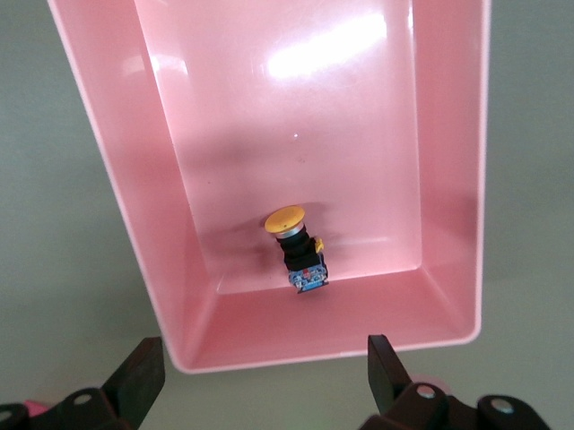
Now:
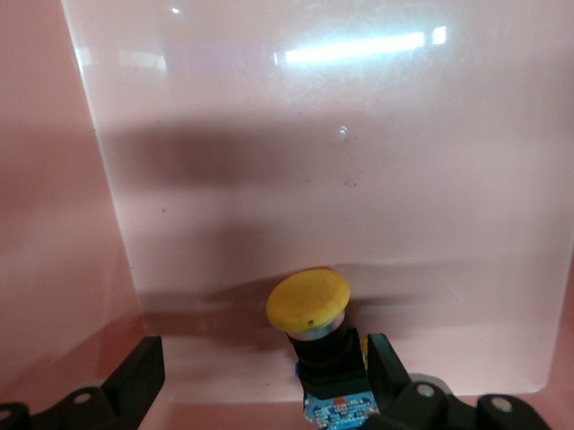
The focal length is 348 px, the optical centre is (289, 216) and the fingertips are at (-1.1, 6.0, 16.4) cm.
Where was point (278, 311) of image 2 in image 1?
[270, 225]
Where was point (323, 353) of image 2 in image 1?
[293, 244]
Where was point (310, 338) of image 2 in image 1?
[286, 236]
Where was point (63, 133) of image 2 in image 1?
[159, 146]
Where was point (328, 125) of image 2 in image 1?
[288, 133]
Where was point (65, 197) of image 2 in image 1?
[163, 177]
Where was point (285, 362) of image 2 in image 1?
[278, 262]
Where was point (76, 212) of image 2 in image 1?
[168, 185]
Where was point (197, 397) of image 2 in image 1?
[232, 289]
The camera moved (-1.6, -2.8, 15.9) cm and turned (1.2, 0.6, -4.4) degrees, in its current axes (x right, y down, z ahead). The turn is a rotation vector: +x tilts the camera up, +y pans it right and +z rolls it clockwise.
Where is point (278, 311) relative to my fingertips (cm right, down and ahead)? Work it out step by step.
Match in image 1: (270, 225)
Lens distortion: small
With the camera's turn undone = (270, 225) rotated by (-1.2, -0.6, 4.4) degrees = (265, 231)
Shift in y = 231 - 311 = -80 px
Pixels from centre = 231 - 216 = 15 px
Depth = (focal length * move down - pixels from centre * move ahead) / shift = (348 * (-2.8) - 15 * 15.9) / (-80) = (-974.4 - 238.5) / (-80) = -1212.9 / (-80) = 15.2 cm
Right of the camera = (x - centre x) * depth / focal length = (278 - 289) * 15.2 / 348 = -0.5 cm
Down from the camera = (y - centre y) * depth / focal length = (311 - 216) * 15.2 / 348 = 4.1 cm
From the fingertips = (right, down, depth) - fingertips = (-0.5, 4.1, 15.2) - (-1.1, 6.0, 16.4) = (0.6, -1.9, -1.2) cm
Would closing now pinch that exact spot? no
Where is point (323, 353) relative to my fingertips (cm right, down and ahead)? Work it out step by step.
Match in image 1: (293, 244)
Lens distortion: small
With the camera's turn undone = (293, 244) rotated by (-1.2, -0.6, 4.4) degrees = (287, 251)
Shift in y = 251 - 353 = -102 px
Pixels from centre = 251 - 216 = 35 px
Depth = (focal length * move down - pixels from centre * move ahead) / shift = (348 * (-2.8) - 35 * 15.9) / (-102) = (-974.4 - 556.5) / (-102) = -1530.9 / (-102) = 15.0 cm
Right of the camera = (x - centre x) * depth / focal length = (323 - 289) * 15.0 / 348 = 1.5 cm
Down from the camera = (y - centre y) * depth / focal length = (353 - 216) * 15.0 / 348 = 5.9 cm
From the fingertips = (right, down, depth) - fingertips = (1.5, 5.9, 15.0) - (-1.1, 6.0, 16.4) = (2.6, -0.1, -1.4) cm
Would closing now pinch that exact spot? maybe
